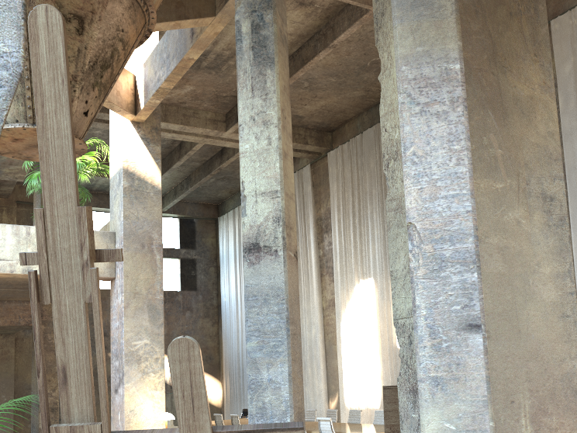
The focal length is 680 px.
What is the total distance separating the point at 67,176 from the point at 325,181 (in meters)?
21.0

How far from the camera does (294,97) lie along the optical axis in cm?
1909

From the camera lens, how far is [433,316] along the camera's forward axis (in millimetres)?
3104

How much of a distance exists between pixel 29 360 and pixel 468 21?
23669 millimetres

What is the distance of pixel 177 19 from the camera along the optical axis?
797 centimetres

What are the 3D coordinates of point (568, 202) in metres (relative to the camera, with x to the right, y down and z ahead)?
(5.59, -0.27, 13.54)

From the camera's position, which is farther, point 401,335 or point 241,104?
point 241,104

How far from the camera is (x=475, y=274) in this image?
309cm

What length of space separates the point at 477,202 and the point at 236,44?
219 cm

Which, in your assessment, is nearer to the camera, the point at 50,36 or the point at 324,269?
the point at 50,36

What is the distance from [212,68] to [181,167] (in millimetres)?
7698

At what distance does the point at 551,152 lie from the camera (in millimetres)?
4716

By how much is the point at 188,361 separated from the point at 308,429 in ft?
38.8

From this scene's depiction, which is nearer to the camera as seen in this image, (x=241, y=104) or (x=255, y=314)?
(x=255, y=314)

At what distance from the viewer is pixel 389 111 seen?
4759 millimetres

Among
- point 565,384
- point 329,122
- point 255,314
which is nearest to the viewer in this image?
point 565,384

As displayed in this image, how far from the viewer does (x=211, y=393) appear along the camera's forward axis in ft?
90.8

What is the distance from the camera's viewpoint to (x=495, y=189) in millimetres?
4369

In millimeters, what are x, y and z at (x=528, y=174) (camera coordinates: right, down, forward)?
(1604, -281, 4554)

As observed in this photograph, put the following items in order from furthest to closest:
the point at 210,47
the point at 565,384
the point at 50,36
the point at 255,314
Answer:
1. the point at 210,47
2. the point at 255,314
3. the point at 565,384
4. the point at 50,36

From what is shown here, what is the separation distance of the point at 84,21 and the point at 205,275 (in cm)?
2366

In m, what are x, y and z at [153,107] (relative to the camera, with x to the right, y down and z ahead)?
(-1.97, -1.57, 10.24)

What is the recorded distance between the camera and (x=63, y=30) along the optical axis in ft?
3.13
